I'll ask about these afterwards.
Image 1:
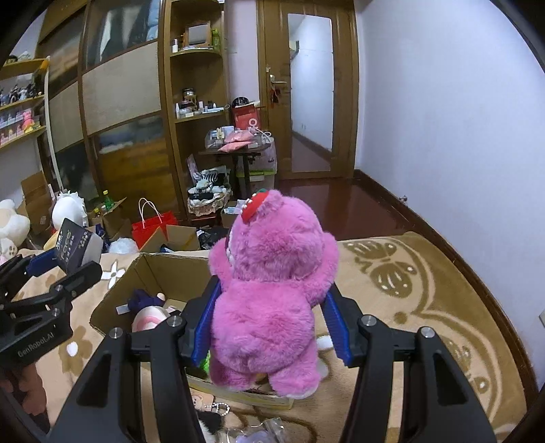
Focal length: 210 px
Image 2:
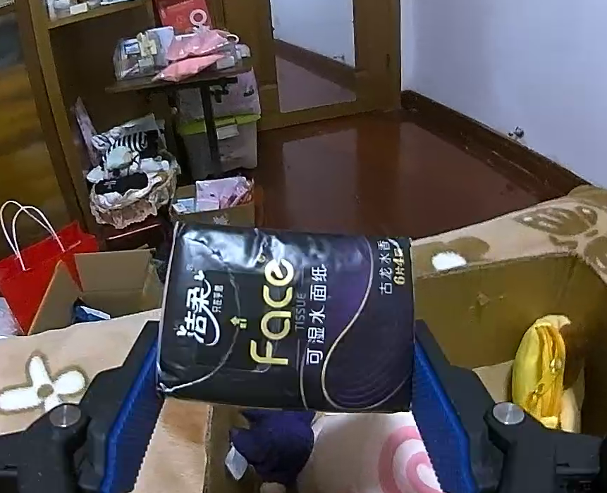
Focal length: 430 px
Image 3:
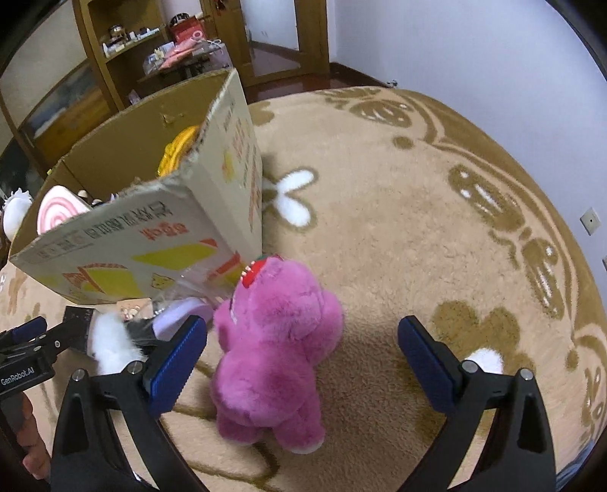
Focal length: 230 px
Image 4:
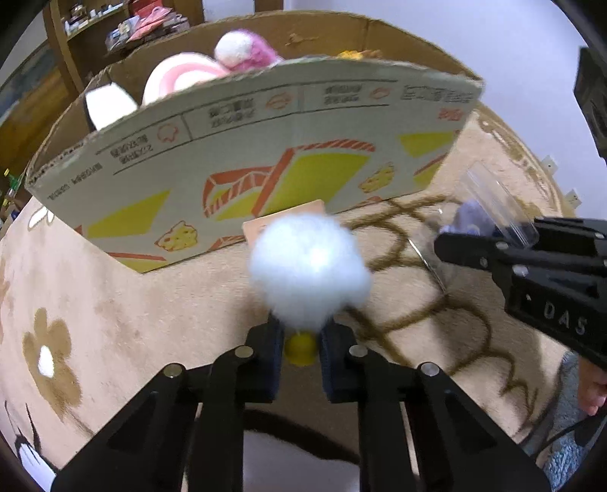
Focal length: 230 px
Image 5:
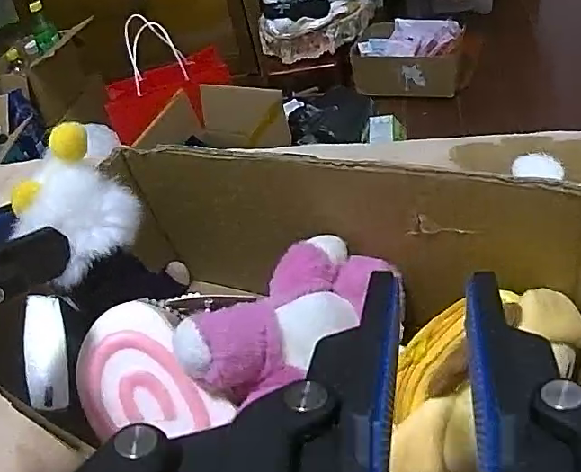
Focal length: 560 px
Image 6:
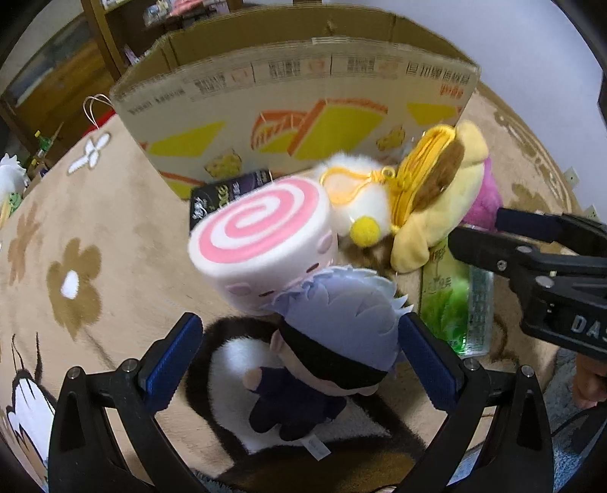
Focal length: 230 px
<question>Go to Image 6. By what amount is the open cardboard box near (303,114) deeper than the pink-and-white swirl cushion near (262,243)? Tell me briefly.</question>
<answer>By about 0.022 m.</answer>
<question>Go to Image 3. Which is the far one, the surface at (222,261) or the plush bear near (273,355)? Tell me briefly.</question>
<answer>The more distant is the surface at (222,261).</answer>
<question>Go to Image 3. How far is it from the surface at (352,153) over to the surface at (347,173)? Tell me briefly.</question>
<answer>Around 0.033 m.</answer>
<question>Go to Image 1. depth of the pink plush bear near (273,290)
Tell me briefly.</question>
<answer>It's 0.090 m away.</answer>
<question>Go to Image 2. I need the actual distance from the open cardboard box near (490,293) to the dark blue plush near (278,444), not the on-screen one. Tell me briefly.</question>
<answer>Just about 0.165 m.</answer>
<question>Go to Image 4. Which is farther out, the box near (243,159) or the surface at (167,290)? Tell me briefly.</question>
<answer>Looks like the surface at (167,290).</answer>
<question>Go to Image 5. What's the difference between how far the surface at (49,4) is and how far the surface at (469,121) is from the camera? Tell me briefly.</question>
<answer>Around 0.322 m deeper.</answer>
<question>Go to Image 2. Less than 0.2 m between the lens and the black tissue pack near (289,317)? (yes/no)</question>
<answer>Yes</answer>
